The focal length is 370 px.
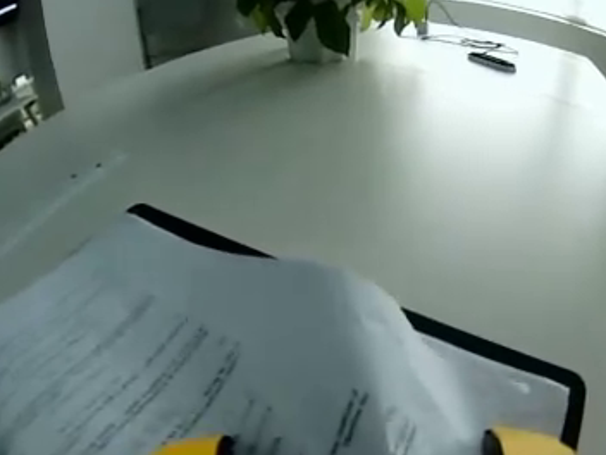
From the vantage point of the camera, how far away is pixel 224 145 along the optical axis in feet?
1.14

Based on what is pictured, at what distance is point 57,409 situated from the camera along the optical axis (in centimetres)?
12.6

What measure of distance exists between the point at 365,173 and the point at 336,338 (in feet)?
0.53

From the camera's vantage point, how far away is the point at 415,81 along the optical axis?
1.622ft

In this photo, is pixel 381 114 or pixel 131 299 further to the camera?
pixel 381 114

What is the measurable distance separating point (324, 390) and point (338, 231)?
11.1cm

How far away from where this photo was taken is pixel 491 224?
212 millimetres

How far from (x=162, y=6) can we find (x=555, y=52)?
9.917ft

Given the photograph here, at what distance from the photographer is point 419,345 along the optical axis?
14.0 cm

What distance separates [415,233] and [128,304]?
172 millimetres

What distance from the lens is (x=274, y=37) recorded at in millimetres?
1084

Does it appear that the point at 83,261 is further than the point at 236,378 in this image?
Yes

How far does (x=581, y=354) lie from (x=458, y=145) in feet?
0.74

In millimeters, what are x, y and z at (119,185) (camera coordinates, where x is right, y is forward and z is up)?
(-176, 316, 44)

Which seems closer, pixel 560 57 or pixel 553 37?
pixel 560 57

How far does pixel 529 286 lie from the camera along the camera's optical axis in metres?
0.17

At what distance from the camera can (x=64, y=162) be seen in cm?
41.3

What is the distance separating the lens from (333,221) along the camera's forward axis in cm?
23.0

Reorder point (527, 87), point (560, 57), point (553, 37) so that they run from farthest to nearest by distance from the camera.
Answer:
point (553, 37) → point (560, 57) → point (527, 87)

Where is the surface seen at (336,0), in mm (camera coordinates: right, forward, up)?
(40, 513, 375)

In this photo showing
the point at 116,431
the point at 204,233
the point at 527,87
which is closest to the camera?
the point at 116,431

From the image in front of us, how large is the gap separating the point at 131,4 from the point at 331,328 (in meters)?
3.02

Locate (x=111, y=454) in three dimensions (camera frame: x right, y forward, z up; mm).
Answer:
(-82, 110, -86)
